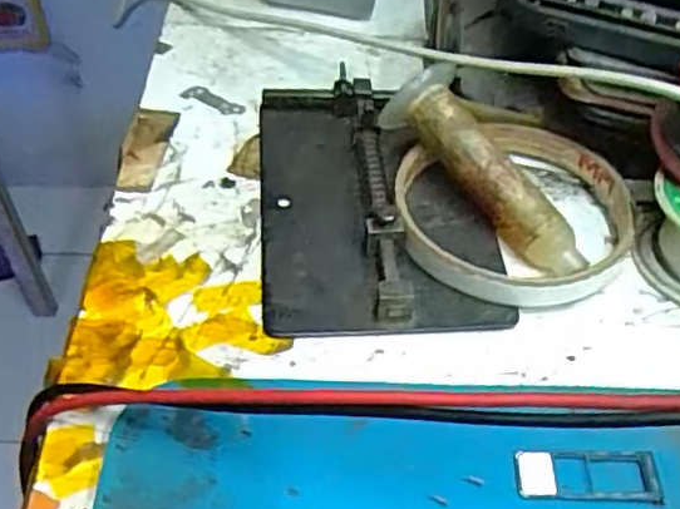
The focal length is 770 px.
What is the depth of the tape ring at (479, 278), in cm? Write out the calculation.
Edge pixels: (399, 217), (634, 217)
True size ≈ 8.1 cm
Size in the image = 634 − 399 = 235 px
Distance = focal length × true size ÷ size in the image = 770 × 8.1 ÷ 235 = 26.5 cm
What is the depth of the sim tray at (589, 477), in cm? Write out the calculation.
Edge pixels: (515, 477), (657, 478)
True size ≈ 3.8 cm
Size in the image = √((657 − 515)² + (478 − 477)²) = 142 px
Distance = focal length × true size ÷ size in the image = 770 × 3.8 ÷ 142 = 20.6 cm
